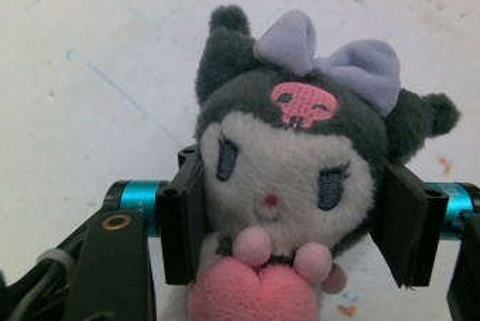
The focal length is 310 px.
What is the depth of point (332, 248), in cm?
8.0
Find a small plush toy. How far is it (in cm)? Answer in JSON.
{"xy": [308, 119], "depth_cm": 7.6}
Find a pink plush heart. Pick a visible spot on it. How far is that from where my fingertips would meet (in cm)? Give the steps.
Where the fingertips would meet: pixel (283, 171), depth ≈ 11.4 cm
Pink plush heart: pixel (237, 294), depth ≈ 6.8 cm
Ahead = object depth - fingertip depth = 6.8 - 11.4 = -4.6 cm
Right of the fingertips ≈ -1.4 cm
Down from the fingertips ≈ 2.5 cm
Total distance = √(ahead² + right² + down²) = √((-4.6)² + (-1.4)² + 2.5²) = 5.4 cm
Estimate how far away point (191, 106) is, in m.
0.19
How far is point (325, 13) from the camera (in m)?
0.21
